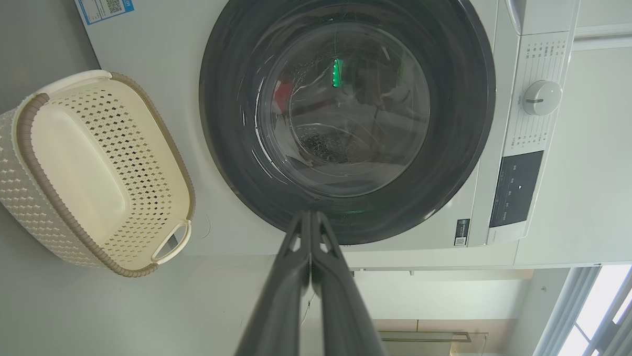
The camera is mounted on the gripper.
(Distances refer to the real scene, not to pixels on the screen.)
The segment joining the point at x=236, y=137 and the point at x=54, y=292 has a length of thirty-nine centimetres.
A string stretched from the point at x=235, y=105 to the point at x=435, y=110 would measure thirty-three centimetres.
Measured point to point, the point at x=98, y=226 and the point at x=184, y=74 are thirty-three centimetres apart.
